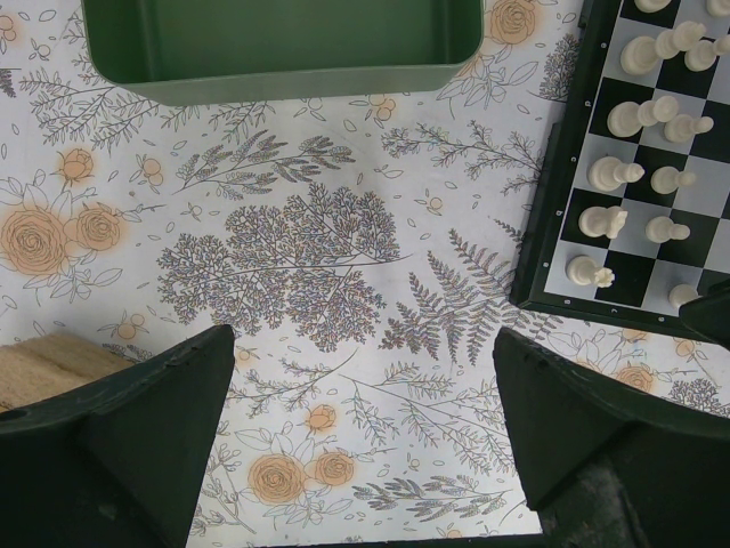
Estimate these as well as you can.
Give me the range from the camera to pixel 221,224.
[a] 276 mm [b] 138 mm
a
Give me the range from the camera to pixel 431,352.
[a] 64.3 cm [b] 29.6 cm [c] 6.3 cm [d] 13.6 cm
b
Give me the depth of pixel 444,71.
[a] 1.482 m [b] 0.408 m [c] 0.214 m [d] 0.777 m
c
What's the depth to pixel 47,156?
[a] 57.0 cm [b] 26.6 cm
b
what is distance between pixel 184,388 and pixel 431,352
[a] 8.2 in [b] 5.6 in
a
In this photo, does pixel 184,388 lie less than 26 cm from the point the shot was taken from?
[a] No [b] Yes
b
